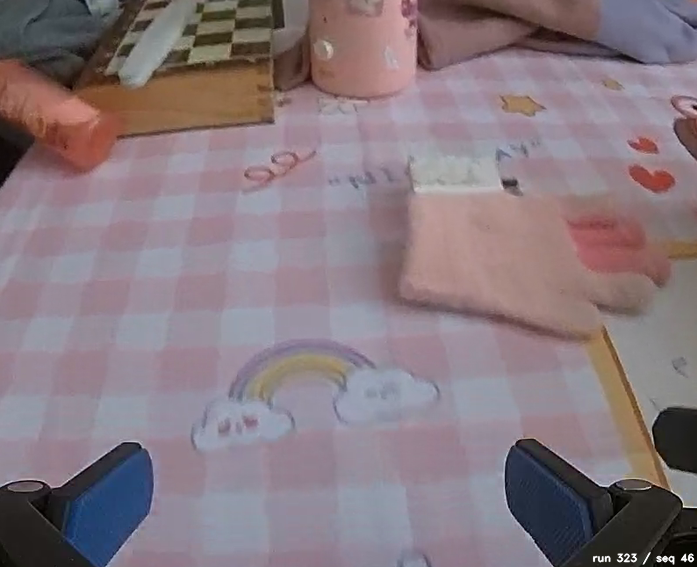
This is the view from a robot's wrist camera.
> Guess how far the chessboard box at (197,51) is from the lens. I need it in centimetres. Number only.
46.4
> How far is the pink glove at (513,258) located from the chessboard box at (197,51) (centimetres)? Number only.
29.0
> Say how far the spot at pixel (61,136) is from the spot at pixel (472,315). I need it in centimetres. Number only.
28.9
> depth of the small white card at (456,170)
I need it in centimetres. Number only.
36.5
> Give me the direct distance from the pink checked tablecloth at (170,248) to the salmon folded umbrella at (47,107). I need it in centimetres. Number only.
15.2
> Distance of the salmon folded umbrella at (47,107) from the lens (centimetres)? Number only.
40.4
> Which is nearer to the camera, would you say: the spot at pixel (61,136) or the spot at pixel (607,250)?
spot at pixel (607,250)
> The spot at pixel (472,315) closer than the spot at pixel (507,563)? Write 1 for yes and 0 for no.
0
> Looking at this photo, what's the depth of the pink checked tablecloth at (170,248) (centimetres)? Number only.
35.9
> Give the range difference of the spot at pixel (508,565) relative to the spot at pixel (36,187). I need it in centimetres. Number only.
-19.7
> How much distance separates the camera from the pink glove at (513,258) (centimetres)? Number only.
32.5
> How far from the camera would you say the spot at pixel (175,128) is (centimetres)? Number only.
45.8
